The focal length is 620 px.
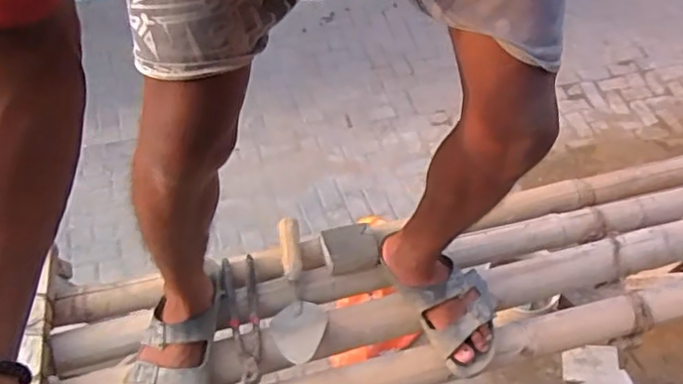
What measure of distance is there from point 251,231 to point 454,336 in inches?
71.68

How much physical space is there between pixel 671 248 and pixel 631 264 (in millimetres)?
90

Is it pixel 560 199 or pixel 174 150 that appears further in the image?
pixel 560 199

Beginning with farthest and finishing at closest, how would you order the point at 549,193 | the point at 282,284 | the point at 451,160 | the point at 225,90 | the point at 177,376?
the point at 549,193
the point at 282,284
the point at 177,376
the point at 451,160
the point at 225,90

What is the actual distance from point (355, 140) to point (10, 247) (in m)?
2.600

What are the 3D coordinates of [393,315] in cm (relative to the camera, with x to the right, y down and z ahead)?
(8.2, 19.2, 95.4)

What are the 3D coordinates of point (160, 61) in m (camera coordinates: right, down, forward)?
(-0.155, -0.112, 0.548)

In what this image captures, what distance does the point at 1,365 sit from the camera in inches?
14.96

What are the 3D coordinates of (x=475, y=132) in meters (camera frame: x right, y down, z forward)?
(0.136, -0.060, 0.621)

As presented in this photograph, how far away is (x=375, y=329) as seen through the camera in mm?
941

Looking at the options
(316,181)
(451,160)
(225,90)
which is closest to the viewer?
(225,90)

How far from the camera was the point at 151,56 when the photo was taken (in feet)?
1.801

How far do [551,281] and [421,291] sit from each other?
0.223 metres

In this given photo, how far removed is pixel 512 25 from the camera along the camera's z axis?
0.545 meters

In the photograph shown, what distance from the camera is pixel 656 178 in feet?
3.588

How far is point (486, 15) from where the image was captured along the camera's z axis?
551mm

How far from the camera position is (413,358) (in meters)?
0.917

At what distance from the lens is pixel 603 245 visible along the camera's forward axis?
3.281 feet

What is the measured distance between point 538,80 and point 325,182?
2279 mm

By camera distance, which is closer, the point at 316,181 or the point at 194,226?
the point at 194,226

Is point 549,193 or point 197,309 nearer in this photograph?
point 197,309

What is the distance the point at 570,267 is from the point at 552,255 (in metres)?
0.036

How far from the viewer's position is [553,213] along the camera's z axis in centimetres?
105.6
